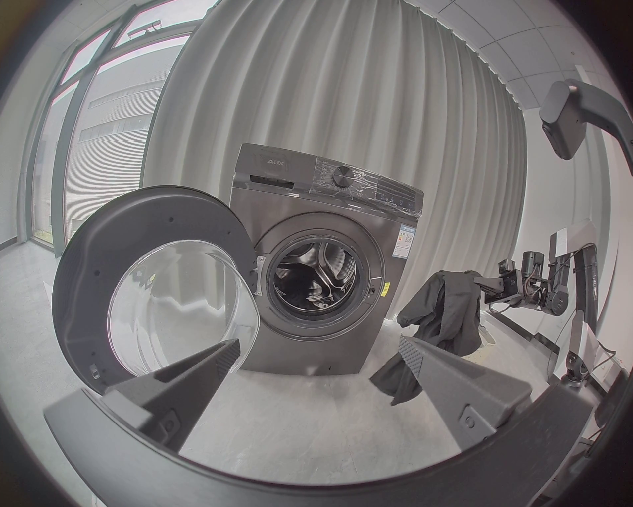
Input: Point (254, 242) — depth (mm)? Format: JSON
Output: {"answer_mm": 473}
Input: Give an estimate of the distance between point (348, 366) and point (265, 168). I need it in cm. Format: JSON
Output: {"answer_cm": 81.9}
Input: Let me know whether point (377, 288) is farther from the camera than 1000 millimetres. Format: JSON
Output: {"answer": false}
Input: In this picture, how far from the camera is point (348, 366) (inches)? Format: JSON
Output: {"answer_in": 26.5}
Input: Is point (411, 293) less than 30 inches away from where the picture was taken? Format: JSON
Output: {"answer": false}
